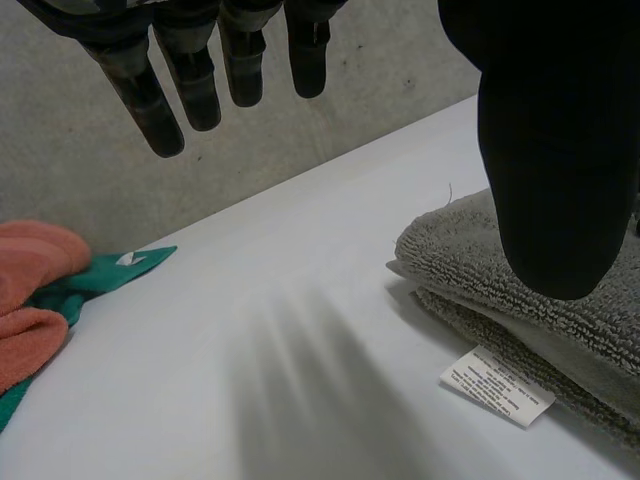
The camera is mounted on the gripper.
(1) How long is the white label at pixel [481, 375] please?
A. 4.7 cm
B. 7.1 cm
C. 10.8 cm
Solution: A. 4.7 cm
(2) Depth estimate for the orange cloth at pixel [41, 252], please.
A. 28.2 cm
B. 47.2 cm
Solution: B. 47.2 cm
